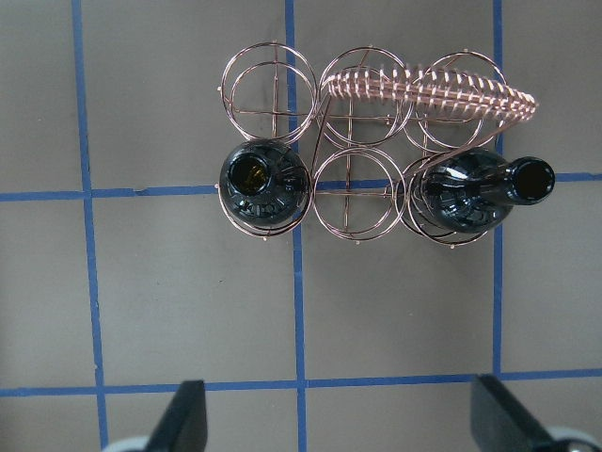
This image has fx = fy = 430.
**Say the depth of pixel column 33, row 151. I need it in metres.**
About 0.504 m.

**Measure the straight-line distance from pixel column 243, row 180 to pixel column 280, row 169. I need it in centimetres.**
Roughly 7.1 cm.

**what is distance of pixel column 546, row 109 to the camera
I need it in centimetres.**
It's 50.2 cm away.

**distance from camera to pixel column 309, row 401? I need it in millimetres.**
Close to 531 mm.

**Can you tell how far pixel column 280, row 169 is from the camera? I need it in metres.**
About 0.321 m from the camera.

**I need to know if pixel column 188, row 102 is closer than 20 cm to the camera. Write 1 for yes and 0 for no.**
0

